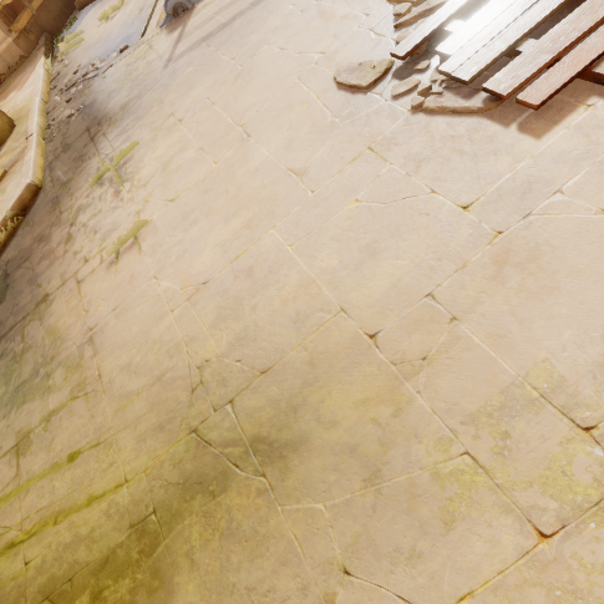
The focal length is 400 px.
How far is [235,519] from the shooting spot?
7.71ft

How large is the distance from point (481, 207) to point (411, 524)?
77.9 inches

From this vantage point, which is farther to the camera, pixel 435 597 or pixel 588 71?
pixel 588 71

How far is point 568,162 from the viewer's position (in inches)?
102

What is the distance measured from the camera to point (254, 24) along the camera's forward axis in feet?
17.9

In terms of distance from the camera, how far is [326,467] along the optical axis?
2284mm

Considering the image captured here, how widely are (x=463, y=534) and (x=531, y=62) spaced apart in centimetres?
310

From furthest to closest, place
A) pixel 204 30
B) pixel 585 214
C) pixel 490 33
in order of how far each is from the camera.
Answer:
pixel 204 30, pixel 490 33, pixel 585 214

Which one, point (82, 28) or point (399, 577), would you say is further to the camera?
point (82, 28)

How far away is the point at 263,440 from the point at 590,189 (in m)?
2.49

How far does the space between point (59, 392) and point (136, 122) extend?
394 cm

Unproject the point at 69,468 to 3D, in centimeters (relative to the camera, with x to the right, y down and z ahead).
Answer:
(-188, 135, 309)

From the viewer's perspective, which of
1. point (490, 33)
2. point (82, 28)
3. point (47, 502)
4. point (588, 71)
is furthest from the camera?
point (82, 28)

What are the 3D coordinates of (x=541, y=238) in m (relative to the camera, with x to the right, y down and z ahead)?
(1.40, -0.37, 2.43)

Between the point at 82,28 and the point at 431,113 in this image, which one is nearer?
the point at 431,113

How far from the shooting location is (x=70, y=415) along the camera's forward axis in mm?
3380

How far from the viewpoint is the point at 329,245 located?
3074 millimetres

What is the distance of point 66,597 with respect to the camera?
256 centimetres

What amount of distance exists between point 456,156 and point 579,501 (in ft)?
7.48

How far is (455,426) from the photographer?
212 centimetres

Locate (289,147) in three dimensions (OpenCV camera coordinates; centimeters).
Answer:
(-13, -147, 386)

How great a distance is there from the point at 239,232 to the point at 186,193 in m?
1.08

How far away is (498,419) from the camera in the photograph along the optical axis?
2.06 meters
